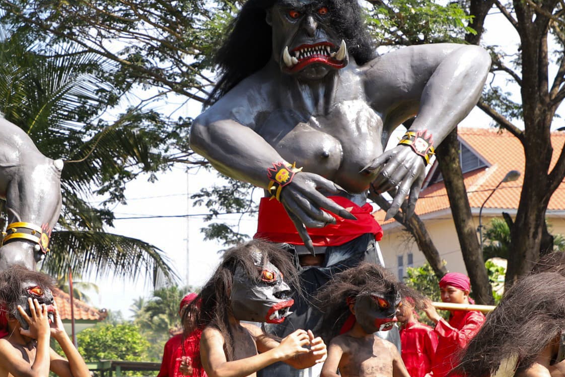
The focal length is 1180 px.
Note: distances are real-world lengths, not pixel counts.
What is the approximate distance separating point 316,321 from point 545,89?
9291 mm

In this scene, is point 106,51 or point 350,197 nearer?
point 350,197

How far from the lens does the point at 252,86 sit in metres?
3.99

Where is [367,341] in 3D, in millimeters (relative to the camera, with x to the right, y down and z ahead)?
(285, 518, 4012)

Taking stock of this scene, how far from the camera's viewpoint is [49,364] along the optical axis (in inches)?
143

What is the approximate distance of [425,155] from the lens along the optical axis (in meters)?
3.58

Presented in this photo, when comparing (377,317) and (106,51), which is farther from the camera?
(106,51)

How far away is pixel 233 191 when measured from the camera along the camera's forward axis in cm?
1434

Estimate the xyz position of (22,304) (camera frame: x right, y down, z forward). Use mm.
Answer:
(-777, 348, 3507)

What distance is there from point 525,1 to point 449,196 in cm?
231

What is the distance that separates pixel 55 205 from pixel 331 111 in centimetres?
103

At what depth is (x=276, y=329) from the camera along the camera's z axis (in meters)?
3.91

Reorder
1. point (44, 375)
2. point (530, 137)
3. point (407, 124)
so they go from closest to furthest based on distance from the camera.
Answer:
point (44, 375)
point (407, 124)
point (530, 137)

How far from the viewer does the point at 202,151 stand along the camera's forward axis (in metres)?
3.83

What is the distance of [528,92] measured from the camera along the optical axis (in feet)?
41.5

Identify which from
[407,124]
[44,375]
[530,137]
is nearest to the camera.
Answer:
[44,375]

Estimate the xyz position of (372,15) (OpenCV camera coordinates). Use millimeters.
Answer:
(762, -1467, 10070)

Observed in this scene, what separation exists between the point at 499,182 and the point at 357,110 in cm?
2549

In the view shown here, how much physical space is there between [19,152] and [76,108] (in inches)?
342

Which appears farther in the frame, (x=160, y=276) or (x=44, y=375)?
(x=160, y=276)

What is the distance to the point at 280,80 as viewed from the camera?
3969 millimetres

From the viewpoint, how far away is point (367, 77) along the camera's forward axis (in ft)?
13.0

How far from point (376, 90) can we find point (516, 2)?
28.6 feet
